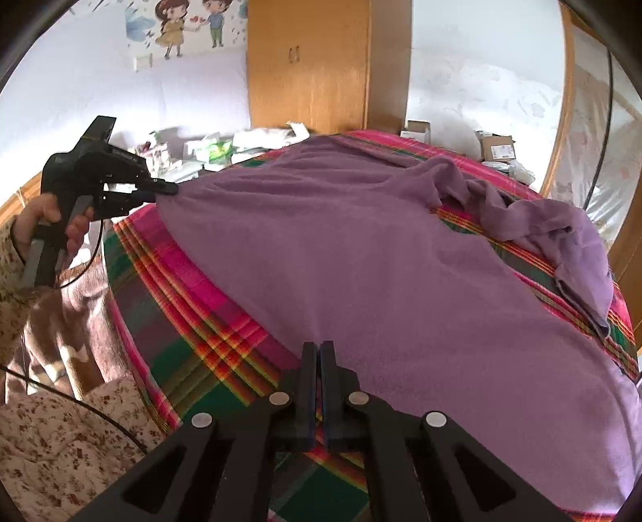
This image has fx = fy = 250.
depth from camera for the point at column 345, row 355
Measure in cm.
14.2 centimetres from the camera.
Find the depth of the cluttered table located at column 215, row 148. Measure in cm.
About 90.5 centimetres from the camera.
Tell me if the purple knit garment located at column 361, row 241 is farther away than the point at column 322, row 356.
yes
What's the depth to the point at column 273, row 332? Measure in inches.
Depth: 6.4 inches.
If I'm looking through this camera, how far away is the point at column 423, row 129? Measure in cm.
Close to 129.2 centimetres.
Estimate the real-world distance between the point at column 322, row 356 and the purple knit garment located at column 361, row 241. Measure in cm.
About 14.1 centimetres.
